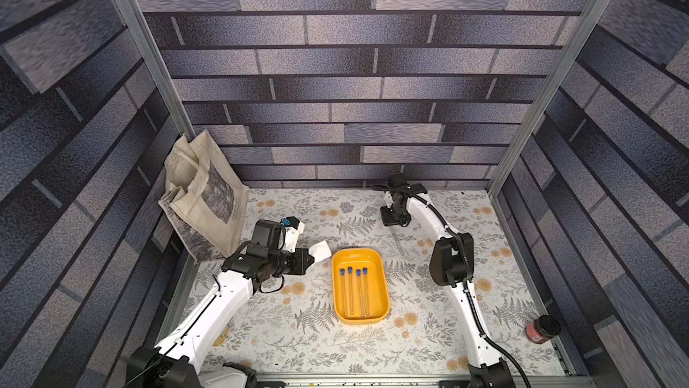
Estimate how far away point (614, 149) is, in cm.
71.2
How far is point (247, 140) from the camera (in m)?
1.091
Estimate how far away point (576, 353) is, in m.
0.829
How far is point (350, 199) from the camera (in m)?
1.212
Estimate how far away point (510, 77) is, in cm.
91.3
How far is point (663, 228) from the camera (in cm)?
60.6
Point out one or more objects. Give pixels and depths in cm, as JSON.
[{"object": "clear test tube blue cap", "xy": [342, 271], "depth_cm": 98.8}, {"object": "beige canvas tote bag", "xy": [205, 201], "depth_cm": 92.3}]
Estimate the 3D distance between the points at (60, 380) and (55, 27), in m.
0.694
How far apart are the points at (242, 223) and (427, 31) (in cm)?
88.3
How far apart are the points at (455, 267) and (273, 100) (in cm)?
76.3
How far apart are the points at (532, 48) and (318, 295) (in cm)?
97.7
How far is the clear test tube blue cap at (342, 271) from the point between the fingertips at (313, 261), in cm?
19.5
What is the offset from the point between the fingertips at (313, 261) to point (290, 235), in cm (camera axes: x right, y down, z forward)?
-5.3, -7.6, -7.3
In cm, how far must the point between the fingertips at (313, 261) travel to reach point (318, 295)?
17.1
